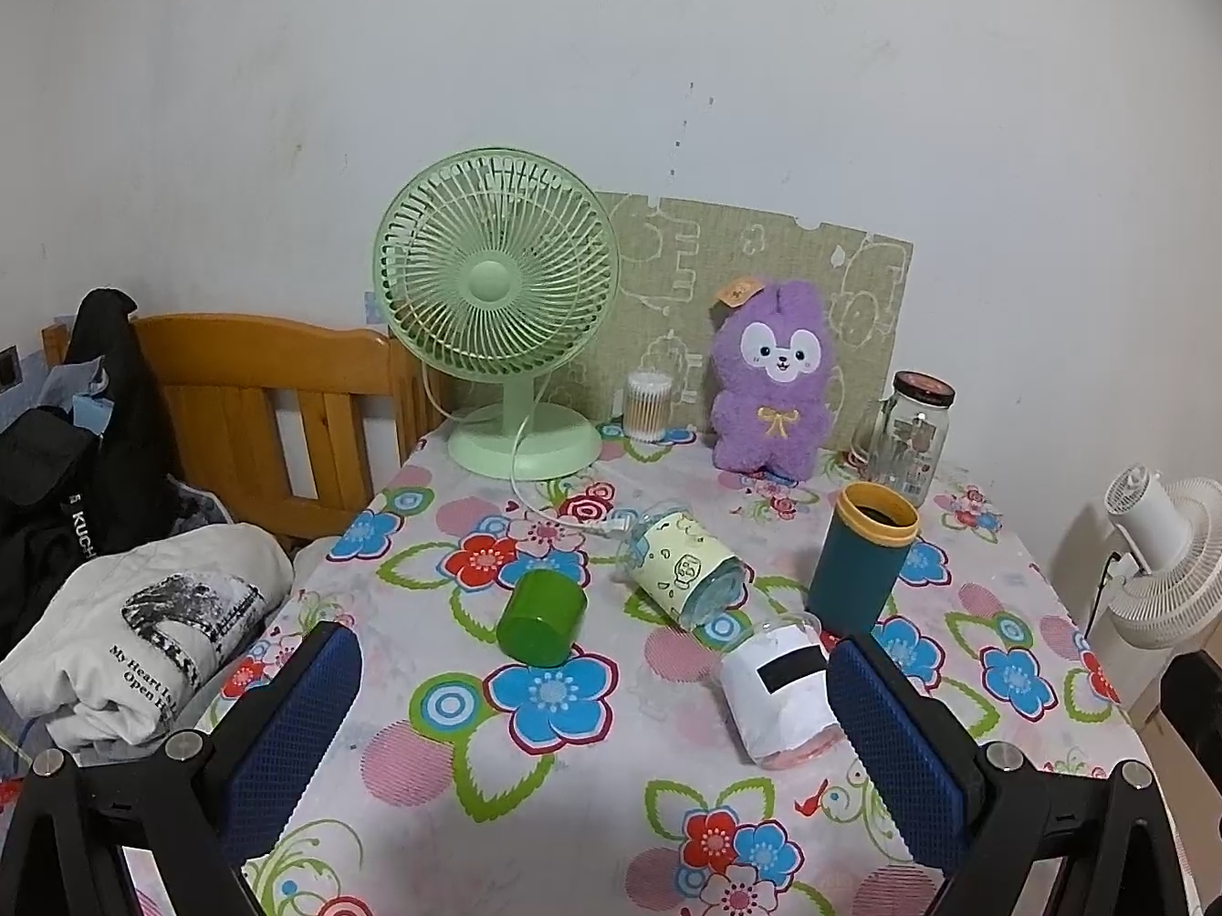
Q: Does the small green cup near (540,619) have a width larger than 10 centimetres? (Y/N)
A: N
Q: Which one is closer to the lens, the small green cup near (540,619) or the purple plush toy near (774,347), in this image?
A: The small green cup is nearer the lens.
